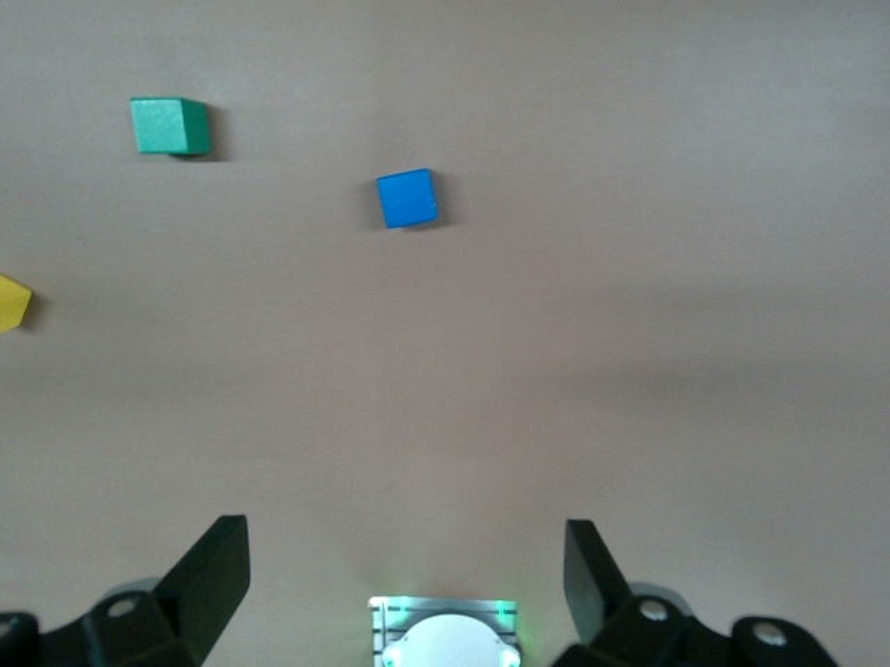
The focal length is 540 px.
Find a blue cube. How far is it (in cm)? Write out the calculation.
Position in the image: (406, 199)
Edges: (379, 206), (438, 194)
Apparent size = √((438 − 379)² + (206 − 194)²) = 60 px
Physical size ≈ 5.8 cm
Depth = focal length × physical size ÷ apparent size = 540 × 5.8 ÷ 60 = 52.2 cm
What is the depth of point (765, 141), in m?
0.537
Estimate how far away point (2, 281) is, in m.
0.585
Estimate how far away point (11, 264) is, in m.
0.590
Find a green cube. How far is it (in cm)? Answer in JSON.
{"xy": [171, 125], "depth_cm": 49.8}
